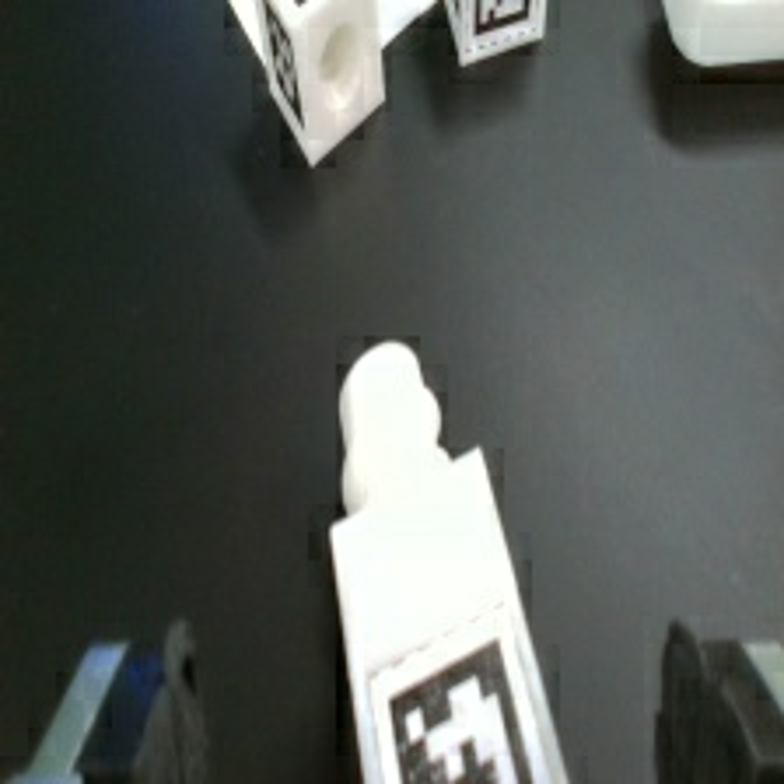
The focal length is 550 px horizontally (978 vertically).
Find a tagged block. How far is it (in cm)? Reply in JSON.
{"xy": [323, 68], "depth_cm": 17.5}
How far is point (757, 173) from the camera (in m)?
0.164
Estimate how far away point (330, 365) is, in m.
0.154
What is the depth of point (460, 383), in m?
0.148
